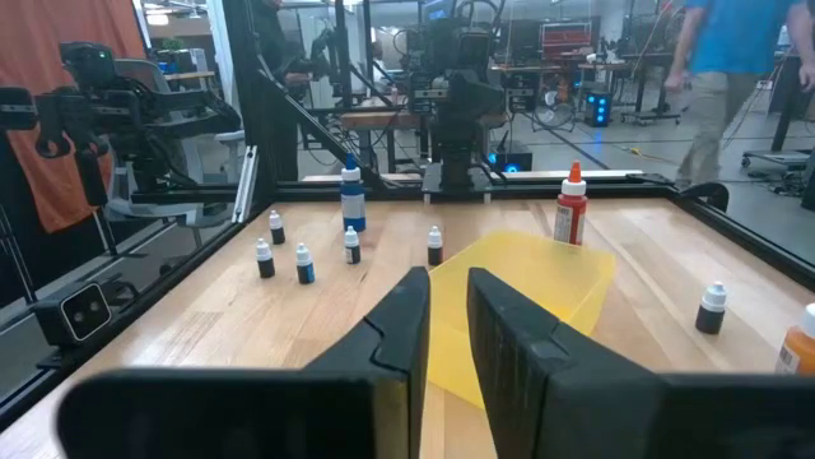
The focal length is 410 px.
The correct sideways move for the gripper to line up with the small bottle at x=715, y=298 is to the right.
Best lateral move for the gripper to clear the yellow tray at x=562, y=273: left.
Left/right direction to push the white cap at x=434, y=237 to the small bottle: right.
